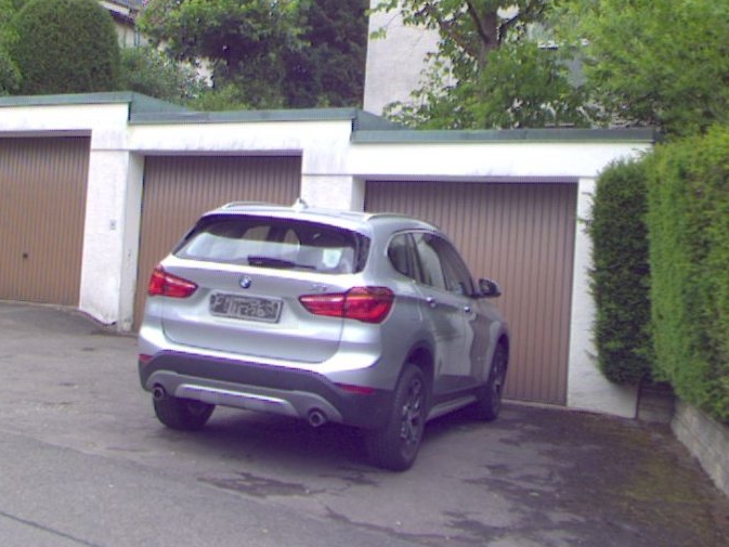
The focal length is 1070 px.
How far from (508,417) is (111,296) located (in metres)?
5.55

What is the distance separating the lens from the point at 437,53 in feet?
76.2

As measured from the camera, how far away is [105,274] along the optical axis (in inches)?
514

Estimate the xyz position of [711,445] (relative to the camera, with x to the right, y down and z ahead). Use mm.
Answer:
(2534, 1212, 8004)

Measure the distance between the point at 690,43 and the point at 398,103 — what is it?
13.3 metres

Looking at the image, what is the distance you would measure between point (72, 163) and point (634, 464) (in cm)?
859

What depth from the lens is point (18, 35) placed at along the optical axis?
2110cm

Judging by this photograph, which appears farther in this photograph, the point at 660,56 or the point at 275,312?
the point at 660,56

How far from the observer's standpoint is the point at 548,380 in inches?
420

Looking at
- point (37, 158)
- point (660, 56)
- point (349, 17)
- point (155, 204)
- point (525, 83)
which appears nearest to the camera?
point (660, 56)

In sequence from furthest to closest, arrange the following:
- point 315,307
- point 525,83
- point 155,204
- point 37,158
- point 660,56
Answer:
point 525,83, point 37,158, point 155,204, point 660,56, point 315,307

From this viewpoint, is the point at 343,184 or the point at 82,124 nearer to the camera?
the point at 343,184

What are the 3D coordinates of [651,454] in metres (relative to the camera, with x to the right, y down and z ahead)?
(2.24, 1.36, 8.55)

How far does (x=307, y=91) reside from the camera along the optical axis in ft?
103

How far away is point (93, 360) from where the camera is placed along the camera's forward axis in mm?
10339

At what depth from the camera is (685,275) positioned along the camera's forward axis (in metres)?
6.72

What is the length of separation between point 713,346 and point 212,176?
7.34m

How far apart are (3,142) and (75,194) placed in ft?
4.95

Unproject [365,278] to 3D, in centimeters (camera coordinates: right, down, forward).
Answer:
(0, 3, 647)

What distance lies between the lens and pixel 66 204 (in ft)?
45.1

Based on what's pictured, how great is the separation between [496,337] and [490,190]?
228cm

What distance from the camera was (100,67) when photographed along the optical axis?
2151 centimetres

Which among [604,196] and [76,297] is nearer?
[604,196]
